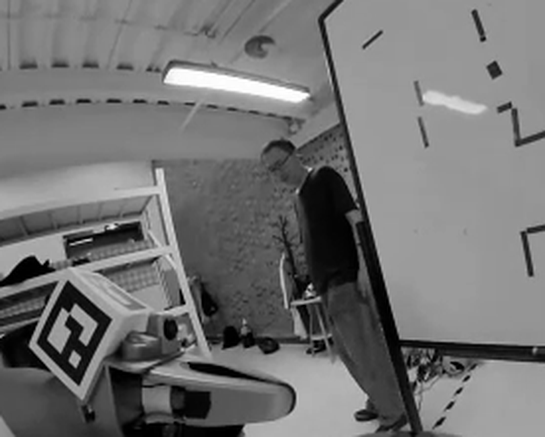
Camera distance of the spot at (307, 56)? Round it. About 9ft
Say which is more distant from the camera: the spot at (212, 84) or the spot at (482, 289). The spot at (212, 84)
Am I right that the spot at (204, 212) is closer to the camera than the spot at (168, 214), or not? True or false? False
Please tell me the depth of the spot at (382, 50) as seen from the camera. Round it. About 2ft
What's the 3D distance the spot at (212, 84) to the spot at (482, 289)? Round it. About 7ft
